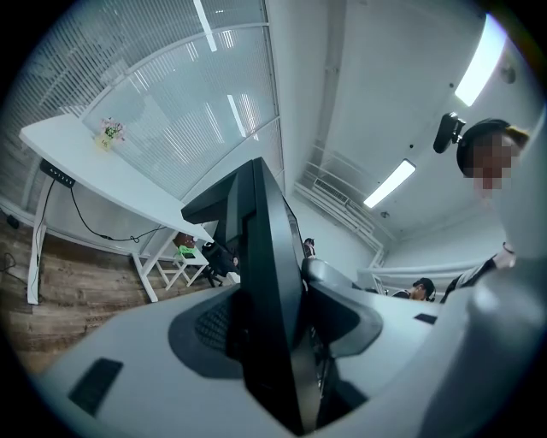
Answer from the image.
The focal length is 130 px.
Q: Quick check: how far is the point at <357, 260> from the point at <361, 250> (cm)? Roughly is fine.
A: 32 cm
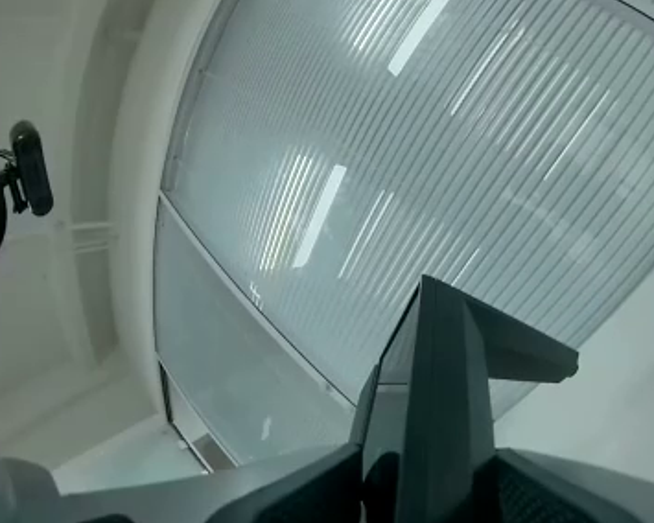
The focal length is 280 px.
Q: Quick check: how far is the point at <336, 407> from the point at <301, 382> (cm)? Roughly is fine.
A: 13 cm
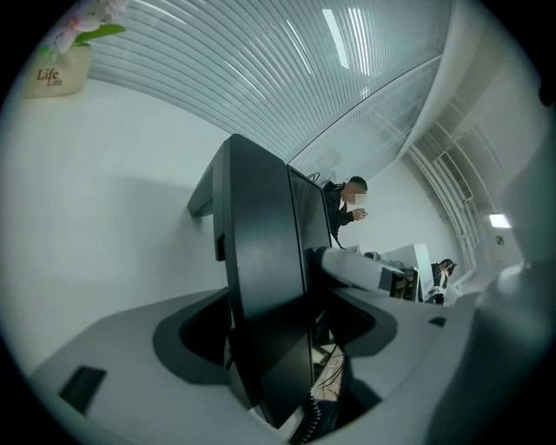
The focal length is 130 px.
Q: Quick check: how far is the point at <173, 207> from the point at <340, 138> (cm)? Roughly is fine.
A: 95 cm
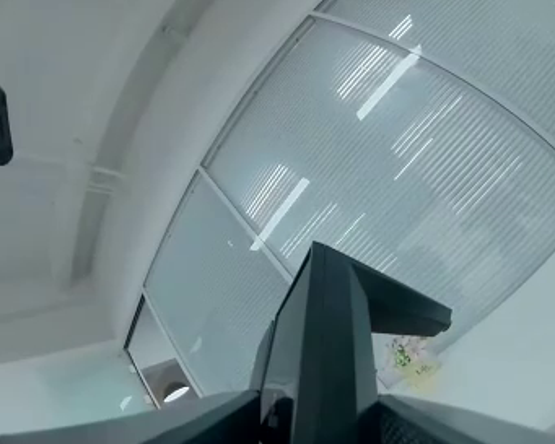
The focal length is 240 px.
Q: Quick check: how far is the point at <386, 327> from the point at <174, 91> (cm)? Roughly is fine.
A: 208 cm
